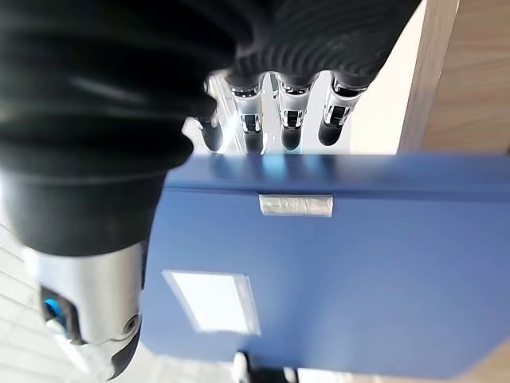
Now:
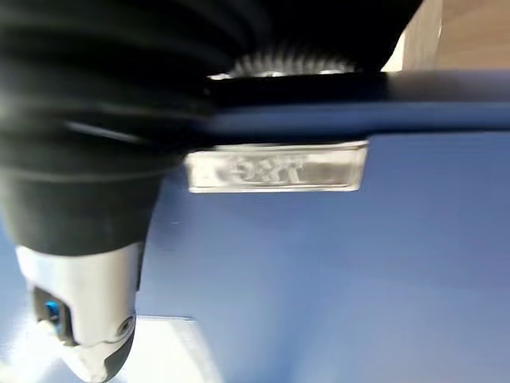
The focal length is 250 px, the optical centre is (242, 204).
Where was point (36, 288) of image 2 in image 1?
moved
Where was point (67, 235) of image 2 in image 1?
on the gripper
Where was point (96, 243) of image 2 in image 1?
on the gripper
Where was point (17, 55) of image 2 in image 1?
on the gripper
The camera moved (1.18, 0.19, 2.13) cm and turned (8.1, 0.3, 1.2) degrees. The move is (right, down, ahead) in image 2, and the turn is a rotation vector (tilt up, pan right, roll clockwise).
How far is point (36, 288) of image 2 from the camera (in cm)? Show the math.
In image 1: it moved, so can't triangulate
Depth ≈ 8.3 cm
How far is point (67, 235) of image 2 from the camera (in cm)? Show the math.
In image 1: it moves with the camera, so can't triangulate
Depth ≈ 7.7 cm
